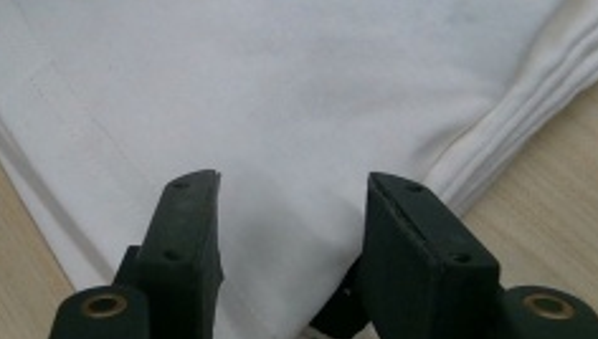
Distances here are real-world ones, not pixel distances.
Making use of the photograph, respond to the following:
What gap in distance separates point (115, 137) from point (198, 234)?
4.9 centimetres

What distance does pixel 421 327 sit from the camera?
0.073 metres

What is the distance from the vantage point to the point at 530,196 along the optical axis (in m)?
0.142

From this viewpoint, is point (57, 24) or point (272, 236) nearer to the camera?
point (272, 236)

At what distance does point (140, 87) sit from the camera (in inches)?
4.75

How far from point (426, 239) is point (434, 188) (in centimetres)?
3.5

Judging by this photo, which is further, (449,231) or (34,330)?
(34,330)

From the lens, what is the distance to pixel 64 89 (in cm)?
12.2

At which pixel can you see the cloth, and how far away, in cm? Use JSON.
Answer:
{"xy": [274, 16], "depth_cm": 12.6}

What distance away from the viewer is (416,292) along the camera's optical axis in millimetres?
75

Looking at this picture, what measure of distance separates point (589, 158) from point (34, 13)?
0.151 metres

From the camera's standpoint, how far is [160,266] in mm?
68

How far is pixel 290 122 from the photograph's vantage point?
11.2cm

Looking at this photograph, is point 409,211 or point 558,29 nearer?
point 409,211

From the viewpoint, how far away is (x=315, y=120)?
112 mm

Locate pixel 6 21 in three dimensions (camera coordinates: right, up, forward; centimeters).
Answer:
(-8.0, 4.1, 14.4)

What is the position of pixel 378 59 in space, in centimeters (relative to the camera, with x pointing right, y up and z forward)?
(1.7, 2.3, 12.0)

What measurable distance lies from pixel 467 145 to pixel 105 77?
0.080 meters
